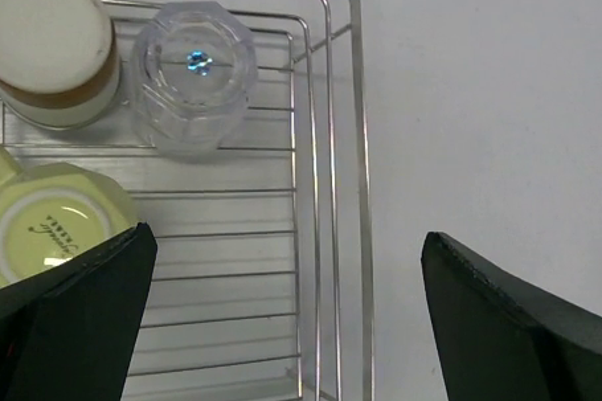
Operator: If you stood in front of the camera facing into its lens, which hand would be on the side of the brown-and-cream cup near x=43, y=44: left or right?
Robot: right
Operator: With y growing downward, would a filter keeping objects whose y is smaller than the y of the pale yellow-green mug near x=45, y=236 keep the brown-and-cream cup near x=43, y=44?
Robot: yes
Operator: In a horizontally flipped print of this photo, which half, left or right, should you tell a friend to check for the brown-and-cream cup near x=43, y=44?
Robot: right
Operator: To hold on to the pale yellow-green mug near x=45, y=236 with a single half-width crop, which side should I cut away, right or left?
Robot: right
